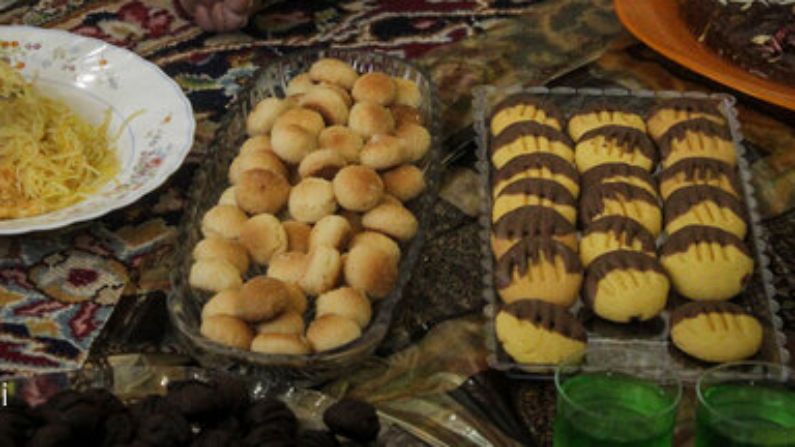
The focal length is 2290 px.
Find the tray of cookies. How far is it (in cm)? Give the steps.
Pixel: (309, 216)
Edge pixels: (239, 369), (384, 54)
Apparent span = sqrt((384 - 239)^2 + (369 - 54)^2) = 347 px
Actual span ≈ 18.7 cm
Depth = focal length * actual span / apparent span = 2290 * 18.7 / 347 = 123.4 cm
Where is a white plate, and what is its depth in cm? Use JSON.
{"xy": [42, 58], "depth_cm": 145.3}
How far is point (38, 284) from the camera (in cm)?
129.9
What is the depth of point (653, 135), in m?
1.312
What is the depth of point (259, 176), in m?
1.247
